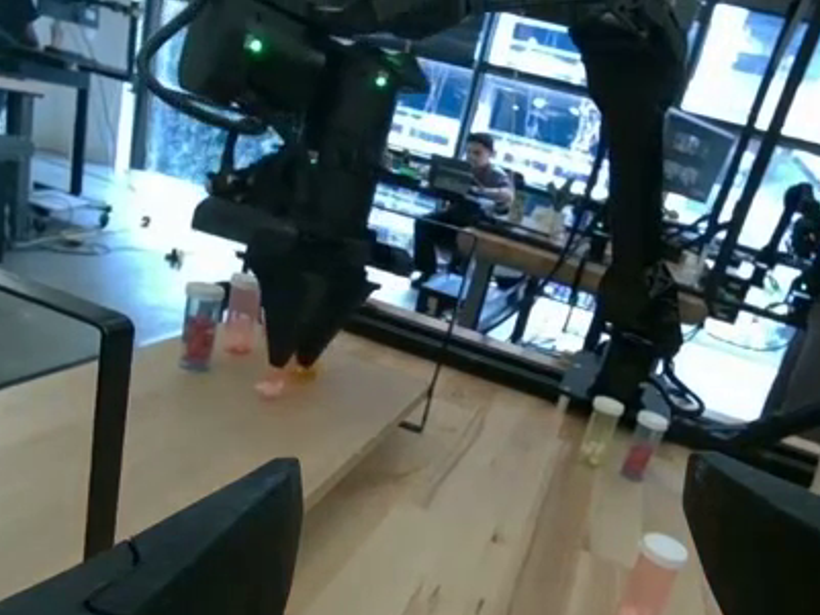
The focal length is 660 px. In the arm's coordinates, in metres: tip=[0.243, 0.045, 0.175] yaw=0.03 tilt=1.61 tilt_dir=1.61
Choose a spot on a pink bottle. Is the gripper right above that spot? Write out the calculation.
Pink bottle: at (663, 554)
Where the gripper would land: below the image
Error right in the image ≈ 0.161 m
Error up in the image ≈ 0.234 m
Image right, in the arm's axes = (cos(yaw), sin(yaw)) = (cos(0.03), sin(0.03)) = (1.000, 0.030)
Image up, in the arm's axes = (-sin(yaw), cos(yaw)) = (-0.030, 1.000)
Move = error right × image right + error up × image up = 0.161 × (1.000, 0.030) + 0.234 × (-0.030, 1.000) = (0.154, 0.239) m
Goal = tip + move = (0.243, 0.045) + (0.154, 0.239) = (0.397, 0.284) m
Length of the move = √(0.154² + 0.239²) = 0.284 m
Lined up (within 0.02 m)? 0.284 ≥ 0.02, so no
